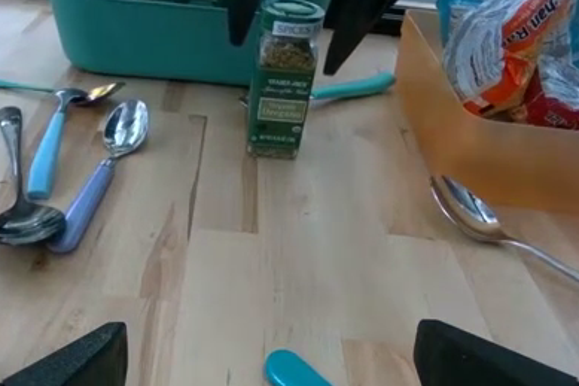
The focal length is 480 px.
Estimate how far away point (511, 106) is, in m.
0.36
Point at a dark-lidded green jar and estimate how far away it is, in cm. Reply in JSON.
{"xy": [292, 18], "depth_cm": 31.4}
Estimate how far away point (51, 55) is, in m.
0.49
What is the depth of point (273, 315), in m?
0.27
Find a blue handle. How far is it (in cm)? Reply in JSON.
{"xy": [295, 379], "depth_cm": 23.4}
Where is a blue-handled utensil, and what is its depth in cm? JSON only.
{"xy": [127, 124], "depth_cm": 37.5}
